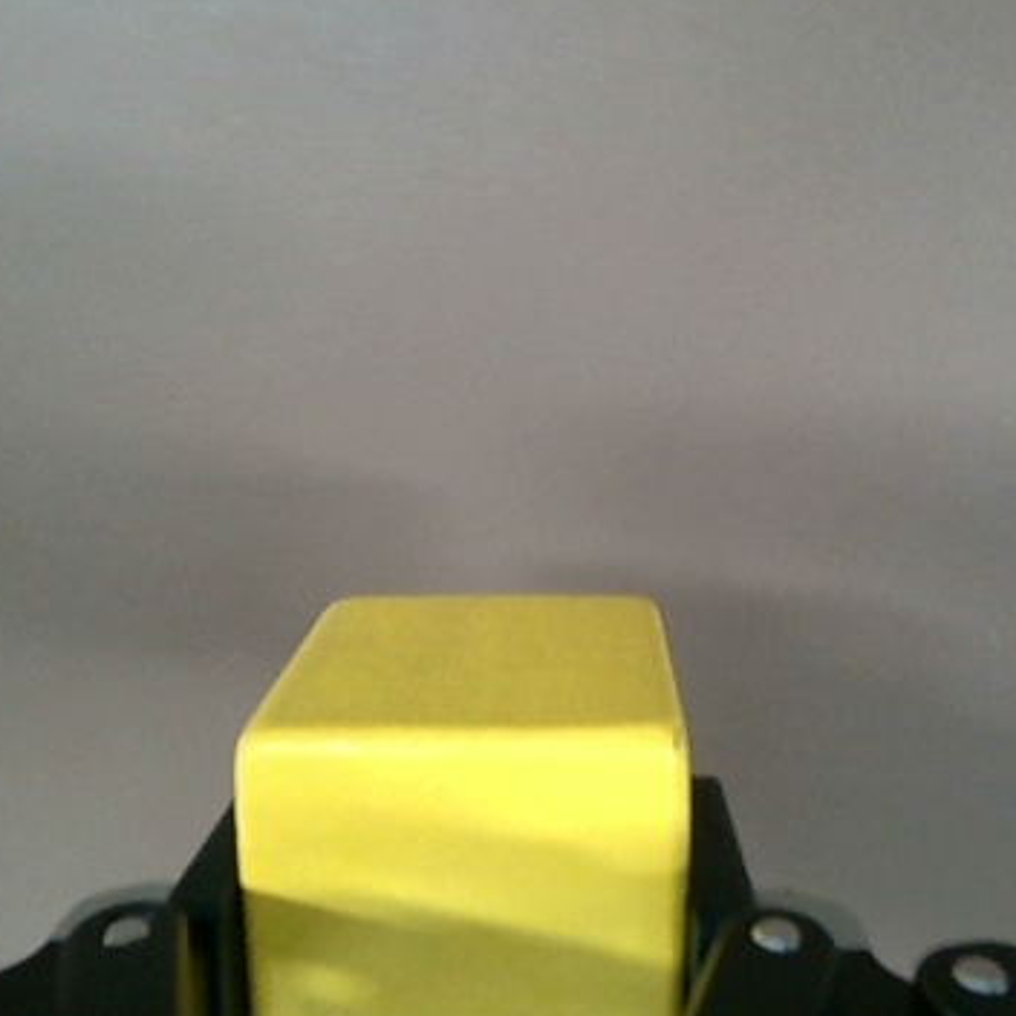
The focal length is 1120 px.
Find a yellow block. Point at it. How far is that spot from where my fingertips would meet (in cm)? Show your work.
Where the fingertips would meet: at (490, 838), depth ≈ 16.4 cm
Yellow block: at (463, 780), depth ≈ 12.0 cm
Ahead = object depth − fingertip depth = 12.0 − 16.4 = -4.4 cm
Right of the fingertips ≈ 0.0 cm
Down from the fingertips ≈ -2.2 cm
Straight-line distance = √(ahead² + right² + down²) = √((-4.4)² + 0.0² + (-2.2)²) = 4.9 cm
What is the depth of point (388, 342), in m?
0.254
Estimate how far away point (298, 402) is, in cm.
25.9
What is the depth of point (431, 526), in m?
0.262
